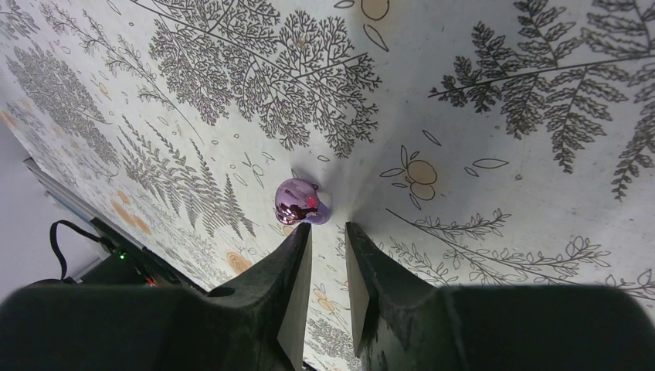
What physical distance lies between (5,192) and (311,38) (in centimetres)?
73.1

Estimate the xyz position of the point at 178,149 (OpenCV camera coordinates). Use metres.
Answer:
(-0.092, -0.024, 0.202)

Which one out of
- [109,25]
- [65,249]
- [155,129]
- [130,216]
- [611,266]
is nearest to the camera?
[611,266]

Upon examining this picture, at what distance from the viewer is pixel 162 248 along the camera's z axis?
1.218ft

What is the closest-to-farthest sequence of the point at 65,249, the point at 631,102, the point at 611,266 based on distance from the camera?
the point at 631,102 → the point at 611,266 → the point at 65,249

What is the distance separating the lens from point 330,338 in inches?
9.71

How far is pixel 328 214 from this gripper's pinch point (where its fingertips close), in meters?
0.008

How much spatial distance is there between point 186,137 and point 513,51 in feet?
0.548

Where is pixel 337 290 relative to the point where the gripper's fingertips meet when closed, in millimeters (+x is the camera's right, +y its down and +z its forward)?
(5, 40, 44)

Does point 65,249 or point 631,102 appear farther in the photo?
point 65,249

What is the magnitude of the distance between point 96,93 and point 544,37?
25.7 centimetres

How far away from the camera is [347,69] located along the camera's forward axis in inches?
4.08

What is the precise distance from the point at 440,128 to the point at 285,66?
5.8 centimetres

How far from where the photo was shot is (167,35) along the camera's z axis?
14.4 centimetres

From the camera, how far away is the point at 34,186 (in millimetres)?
606

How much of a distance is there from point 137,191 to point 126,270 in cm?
21.2

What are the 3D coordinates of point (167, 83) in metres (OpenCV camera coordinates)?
(-0.081, -0.053, 0.166)

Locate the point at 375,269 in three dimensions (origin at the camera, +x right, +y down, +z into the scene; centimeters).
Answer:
(1.2, 2.2, 9.0)

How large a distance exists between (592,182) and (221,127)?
0.478 feet

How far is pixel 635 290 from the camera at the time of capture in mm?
93

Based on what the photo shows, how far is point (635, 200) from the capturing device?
0.080 meters

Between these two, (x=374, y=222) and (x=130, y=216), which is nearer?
(x=374, y=222)

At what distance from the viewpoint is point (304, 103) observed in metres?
0.122

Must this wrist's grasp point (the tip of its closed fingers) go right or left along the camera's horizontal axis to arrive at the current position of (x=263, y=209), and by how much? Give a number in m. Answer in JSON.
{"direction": "left", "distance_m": 0.037}

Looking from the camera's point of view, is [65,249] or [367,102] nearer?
[367,102]

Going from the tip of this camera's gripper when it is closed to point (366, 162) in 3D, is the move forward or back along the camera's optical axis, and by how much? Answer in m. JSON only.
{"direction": "back", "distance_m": 0.027}

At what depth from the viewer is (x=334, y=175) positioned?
0.447 ft
